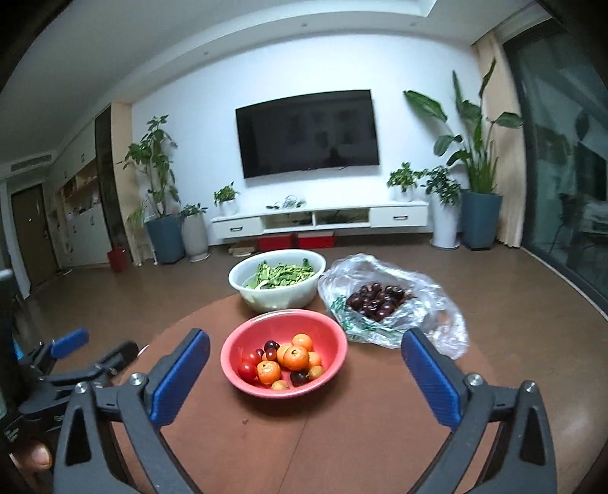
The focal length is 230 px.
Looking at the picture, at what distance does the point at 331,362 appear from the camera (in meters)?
0.34

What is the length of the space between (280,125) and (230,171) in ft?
2.34

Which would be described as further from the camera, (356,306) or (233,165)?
(233,165)

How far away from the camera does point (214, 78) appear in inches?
71.79

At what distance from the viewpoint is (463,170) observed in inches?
70.87

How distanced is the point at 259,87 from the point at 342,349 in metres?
2.50

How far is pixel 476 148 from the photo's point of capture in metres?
1.47

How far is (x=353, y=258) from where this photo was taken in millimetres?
472

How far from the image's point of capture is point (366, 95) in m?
1.72

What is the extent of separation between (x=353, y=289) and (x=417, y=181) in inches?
73.04

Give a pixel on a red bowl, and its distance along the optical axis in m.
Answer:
(334, 344), 0.348 m

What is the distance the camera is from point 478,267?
4.939ft

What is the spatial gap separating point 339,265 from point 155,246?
2571 mm

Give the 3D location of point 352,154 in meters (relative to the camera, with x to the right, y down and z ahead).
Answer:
(0.451, -1.028, 1.991)

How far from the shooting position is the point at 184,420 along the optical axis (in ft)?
0.85

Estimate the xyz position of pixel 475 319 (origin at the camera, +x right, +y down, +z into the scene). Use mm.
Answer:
(941, 311, 1006)

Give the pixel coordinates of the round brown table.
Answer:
(342, 437)

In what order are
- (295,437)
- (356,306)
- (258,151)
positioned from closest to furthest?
(295,437)
(356,306)
(258,151)

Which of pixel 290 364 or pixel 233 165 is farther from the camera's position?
pixel 233 165
